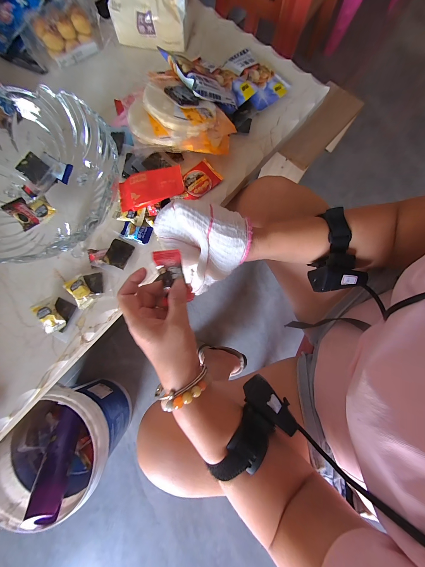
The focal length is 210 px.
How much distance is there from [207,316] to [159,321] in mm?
567

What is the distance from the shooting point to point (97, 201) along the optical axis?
0.32m

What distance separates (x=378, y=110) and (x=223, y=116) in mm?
1038

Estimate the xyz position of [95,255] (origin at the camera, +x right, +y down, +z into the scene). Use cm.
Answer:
(-17.7, -4.2, 32.3)

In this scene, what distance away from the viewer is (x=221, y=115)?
0.33 meters

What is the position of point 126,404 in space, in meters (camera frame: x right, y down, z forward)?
(-0.275, 0.385, 0.683)

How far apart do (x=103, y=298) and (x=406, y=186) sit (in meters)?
1.22

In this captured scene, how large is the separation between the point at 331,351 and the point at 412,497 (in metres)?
0.19

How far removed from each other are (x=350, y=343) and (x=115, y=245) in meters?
0.36

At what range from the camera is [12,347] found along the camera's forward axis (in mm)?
310

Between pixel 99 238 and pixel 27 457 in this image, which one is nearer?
pixel 99 238

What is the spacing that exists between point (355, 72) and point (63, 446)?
2021 millimetres

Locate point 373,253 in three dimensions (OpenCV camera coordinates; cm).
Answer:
(21.1, -3.9, 28.1)

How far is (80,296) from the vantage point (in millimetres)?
306

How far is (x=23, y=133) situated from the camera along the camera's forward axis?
0.31 m

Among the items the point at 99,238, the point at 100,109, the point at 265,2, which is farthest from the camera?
the point at 265,2

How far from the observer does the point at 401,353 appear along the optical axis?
0.17 meters

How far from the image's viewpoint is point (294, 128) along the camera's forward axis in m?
0.38

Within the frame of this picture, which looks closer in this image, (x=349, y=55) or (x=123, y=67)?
(x=123, y=67)

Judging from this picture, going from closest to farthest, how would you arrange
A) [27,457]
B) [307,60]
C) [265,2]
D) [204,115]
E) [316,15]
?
[204,115] < [27,457] < [265,2] < [316,15] < [307,60]

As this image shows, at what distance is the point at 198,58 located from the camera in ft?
1.33

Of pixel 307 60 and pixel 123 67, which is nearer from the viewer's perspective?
pixel 123 67

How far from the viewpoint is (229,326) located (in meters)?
0.79
